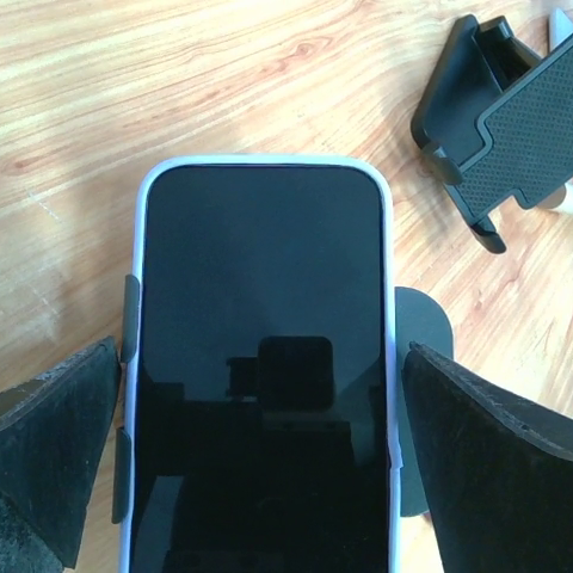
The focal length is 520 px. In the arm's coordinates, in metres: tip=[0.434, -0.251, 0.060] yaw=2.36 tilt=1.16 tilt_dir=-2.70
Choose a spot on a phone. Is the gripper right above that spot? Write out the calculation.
Phone: at (262, 375)
Going straight down, the gripper lands at: (261, 351)
Gap right in the picture: about -0.011 m
Gap up in the picture: about -0.006 m
Picture right, in the arm's axes = (cos(yaw), sin(yaw)) = (cos(2.36), sin(2.36)) = (-0.710, 0.704)
Picture up, in the arm's axes = (-sin(yaw), cos(yaw)) = (-0.704, -0.710)
Move = gap right * picture right + gap up * picture up = -0.011 * (-0.710, 0.704) + (-0.006) * (-0.704, -0.710) = (0.012, -0.003) m
New position = tip + move = (0.434, -0.251) + (0.012, -0.003) = (0.446, -0.254) m
Distance to move = sqrt(0.012^2 + (-0.003)^2) = 0.012 m
Lined up (within 0.02 m)? 0.012 < 0.02, so yes
